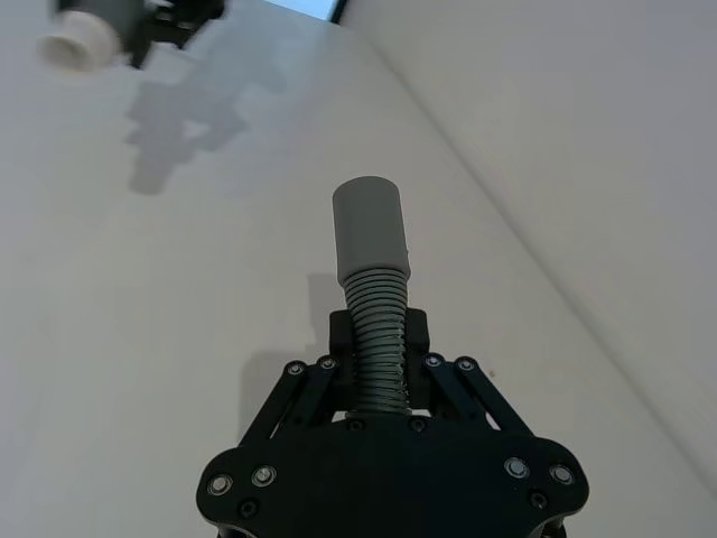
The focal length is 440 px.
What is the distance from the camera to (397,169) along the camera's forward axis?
1.530 ft

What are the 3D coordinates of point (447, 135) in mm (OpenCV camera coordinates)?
(113, -174, 573)

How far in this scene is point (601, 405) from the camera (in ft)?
1.233

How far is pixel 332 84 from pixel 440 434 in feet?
1.614

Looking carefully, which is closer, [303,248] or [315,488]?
[315,488]

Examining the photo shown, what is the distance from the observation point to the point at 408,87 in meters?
0.672

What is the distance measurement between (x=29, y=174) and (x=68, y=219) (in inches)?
1.94

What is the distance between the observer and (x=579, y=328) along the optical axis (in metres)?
0.429

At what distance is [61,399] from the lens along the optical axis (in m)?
0.217

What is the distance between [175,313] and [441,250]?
252 mm

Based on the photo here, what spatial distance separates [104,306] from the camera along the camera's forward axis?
0.256 meters

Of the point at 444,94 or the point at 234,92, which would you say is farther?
the point at 444,94

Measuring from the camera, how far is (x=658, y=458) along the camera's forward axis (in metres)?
0.362

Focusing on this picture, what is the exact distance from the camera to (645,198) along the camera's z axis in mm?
418

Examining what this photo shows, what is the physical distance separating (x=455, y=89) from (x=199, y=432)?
0.532 m

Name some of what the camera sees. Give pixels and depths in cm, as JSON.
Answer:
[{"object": "cuff", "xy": [370, 230], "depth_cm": 17.7}]

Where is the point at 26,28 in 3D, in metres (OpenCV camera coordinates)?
(-0.303, -0.218, 0.396)

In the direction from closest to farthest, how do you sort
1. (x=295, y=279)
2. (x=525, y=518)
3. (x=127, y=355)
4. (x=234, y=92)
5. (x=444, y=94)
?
(x=525, y=518) → (x=127, y=355) → (x=295, y=279) → (x=234, y=92) → (x=444, y=94)
